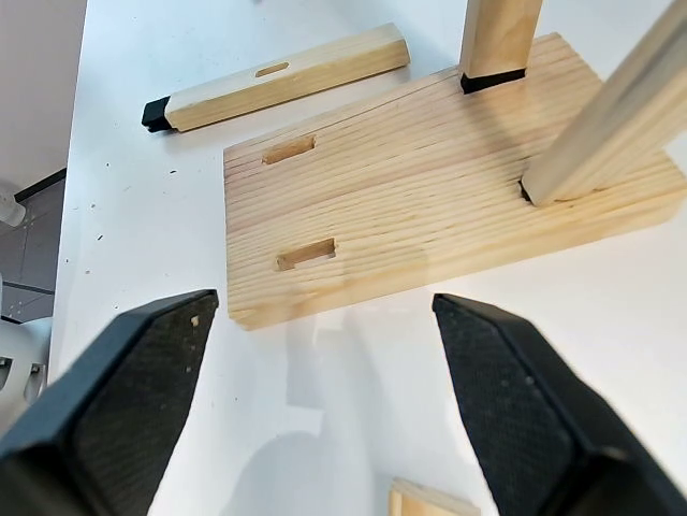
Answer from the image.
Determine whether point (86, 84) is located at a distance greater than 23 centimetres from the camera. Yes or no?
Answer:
yes
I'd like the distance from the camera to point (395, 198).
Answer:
approximately 18.5 centimetres
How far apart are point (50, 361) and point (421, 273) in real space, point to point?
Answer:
approximately 26.1 centimetres
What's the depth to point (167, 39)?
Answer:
approximately 38.1 centimetres
